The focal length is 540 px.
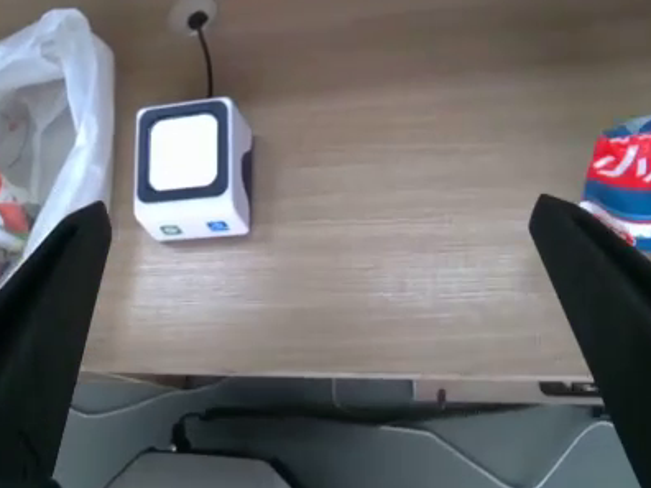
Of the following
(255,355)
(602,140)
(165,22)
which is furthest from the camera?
(165,22)

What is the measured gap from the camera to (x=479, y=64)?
533 millimetres

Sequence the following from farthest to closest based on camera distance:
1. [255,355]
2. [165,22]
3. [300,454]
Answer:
[300,454] > [165,22] > [255,355]

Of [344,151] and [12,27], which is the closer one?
[344,151]

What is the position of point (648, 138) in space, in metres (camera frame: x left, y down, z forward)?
(-0.204, -0.067, 0.359)

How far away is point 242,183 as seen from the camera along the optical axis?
0.488 meters

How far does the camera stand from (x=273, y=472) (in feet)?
3.026

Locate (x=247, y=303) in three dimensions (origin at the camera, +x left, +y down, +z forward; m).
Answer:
(0.070, 0.052, 0.477)

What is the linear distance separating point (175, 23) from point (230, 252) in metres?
0.297

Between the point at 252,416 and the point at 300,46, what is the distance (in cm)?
83.4

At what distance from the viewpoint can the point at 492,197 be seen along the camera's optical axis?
48.4 cm

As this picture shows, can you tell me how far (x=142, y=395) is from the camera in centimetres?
119.6

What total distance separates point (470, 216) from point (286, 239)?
163mm

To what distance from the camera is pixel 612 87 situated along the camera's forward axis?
50.7 centimetres

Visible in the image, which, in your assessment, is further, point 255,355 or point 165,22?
point 165,22

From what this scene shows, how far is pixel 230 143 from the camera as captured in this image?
18.37 inches

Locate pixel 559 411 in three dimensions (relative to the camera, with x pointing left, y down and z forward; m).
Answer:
(-0.452, 0.326, 1.087)

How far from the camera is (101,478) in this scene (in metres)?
1.141

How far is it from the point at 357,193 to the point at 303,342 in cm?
14.6

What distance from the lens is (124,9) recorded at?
628 mm

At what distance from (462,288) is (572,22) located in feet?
0.946

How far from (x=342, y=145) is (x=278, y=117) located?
0.075 metres

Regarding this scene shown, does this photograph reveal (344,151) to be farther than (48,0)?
No
